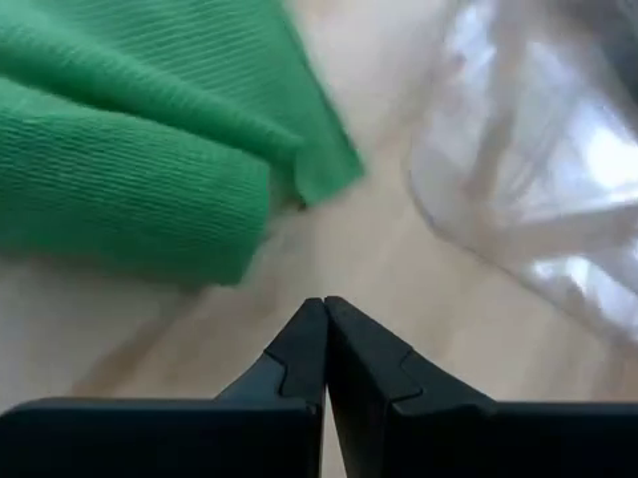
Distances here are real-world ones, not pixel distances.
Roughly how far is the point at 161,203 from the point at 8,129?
0.133 feet

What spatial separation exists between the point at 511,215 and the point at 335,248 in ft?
0.332

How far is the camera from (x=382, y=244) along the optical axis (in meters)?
0.174

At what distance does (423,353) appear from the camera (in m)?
0.174

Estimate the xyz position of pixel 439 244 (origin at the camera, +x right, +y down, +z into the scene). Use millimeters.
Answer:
(51, 3, 189)

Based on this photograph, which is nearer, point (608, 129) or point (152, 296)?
point (152, 296)

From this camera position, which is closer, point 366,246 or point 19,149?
point 19,149

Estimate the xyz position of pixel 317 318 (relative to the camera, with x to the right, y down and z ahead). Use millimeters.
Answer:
(-1, 16, 90)

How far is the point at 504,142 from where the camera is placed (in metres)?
0.223

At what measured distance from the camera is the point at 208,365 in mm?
132

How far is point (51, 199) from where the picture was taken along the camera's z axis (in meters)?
0.106

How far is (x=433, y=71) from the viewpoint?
209 millimetres

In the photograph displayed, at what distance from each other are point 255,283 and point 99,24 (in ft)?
0.323

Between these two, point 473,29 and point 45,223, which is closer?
point 45,223

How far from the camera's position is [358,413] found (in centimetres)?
7.5

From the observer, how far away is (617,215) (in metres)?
0.258

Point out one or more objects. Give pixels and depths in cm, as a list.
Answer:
- thick roll [59, 179]: 10.5 cm
